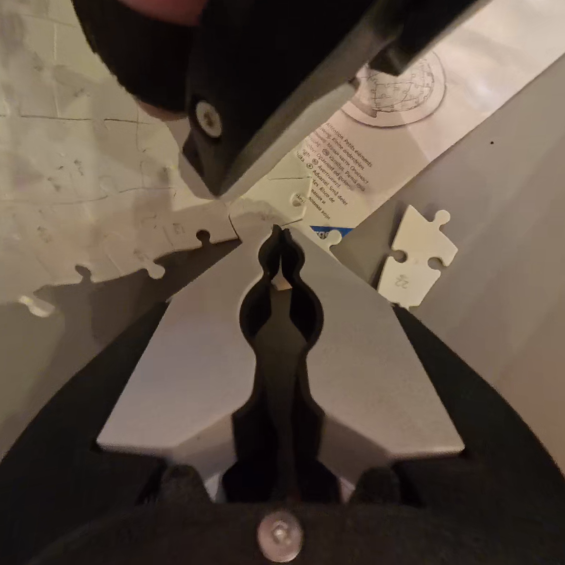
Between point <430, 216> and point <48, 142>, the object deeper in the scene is point <430, 216>.
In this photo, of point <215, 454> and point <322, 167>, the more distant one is point <322, 167>.
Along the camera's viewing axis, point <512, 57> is 6.5 inches out.
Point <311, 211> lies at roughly 6.1 inches from the camera.
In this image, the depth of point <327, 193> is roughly 6.2 inches.
